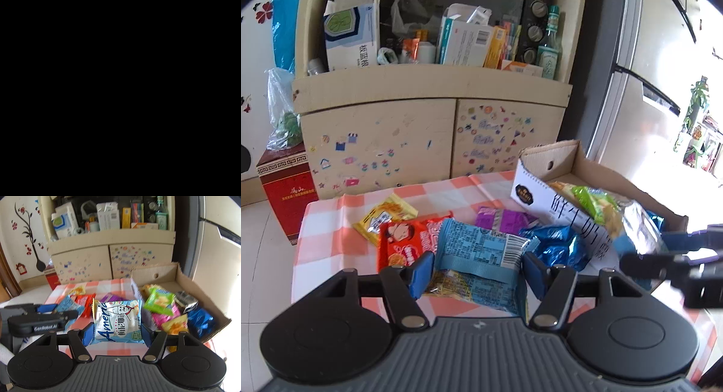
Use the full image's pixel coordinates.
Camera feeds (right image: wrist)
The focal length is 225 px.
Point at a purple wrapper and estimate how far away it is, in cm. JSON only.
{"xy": [506, 219], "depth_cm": 29.0}
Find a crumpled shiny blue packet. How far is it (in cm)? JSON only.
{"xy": [557, 244], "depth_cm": 24.1}
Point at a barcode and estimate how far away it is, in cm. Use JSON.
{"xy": [513, 252], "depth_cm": 14.4}
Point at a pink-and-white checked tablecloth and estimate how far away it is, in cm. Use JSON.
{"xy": [452, 190], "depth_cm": 40.0}
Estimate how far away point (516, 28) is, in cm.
36.9
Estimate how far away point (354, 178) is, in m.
0.352
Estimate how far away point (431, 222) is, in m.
0.278
